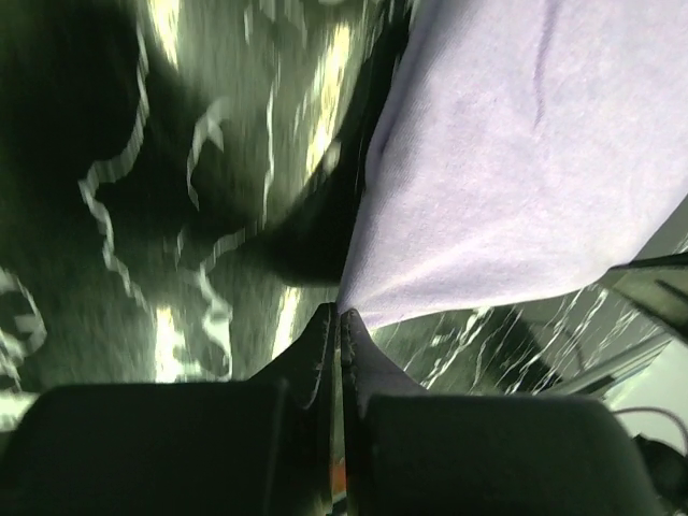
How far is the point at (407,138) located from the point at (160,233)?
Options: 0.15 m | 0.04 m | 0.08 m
0.08 m
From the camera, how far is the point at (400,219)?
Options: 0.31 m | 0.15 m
0.15 m
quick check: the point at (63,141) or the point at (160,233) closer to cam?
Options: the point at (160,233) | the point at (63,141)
the point at (63,141)
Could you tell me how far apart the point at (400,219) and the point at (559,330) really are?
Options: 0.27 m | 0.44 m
0.27 m
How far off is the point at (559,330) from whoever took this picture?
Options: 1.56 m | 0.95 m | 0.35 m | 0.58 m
0.35 m
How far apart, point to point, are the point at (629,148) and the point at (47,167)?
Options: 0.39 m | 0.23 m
0.23 m
